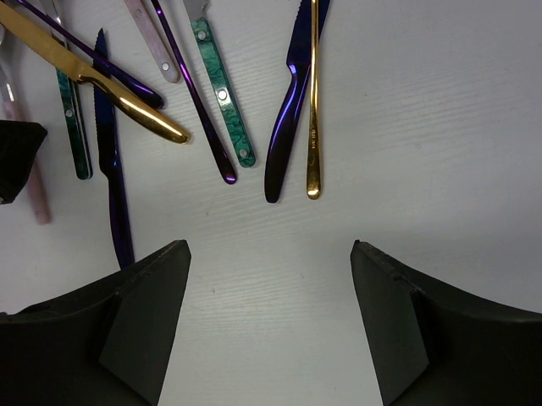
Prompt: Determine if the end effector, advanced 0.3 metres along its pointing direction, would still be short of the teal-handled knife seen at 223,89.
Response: no

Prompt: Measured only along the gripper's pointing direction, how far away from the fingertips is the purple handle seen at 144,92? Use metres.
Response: approx. 0.155 metres

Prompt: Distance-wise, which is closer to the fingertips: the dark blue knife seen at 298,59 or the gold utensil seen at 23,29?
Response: the dark blue knife

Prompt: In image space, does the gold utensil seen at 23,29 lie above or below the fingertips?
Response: above

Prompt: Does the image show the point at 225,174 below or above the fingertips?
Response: above

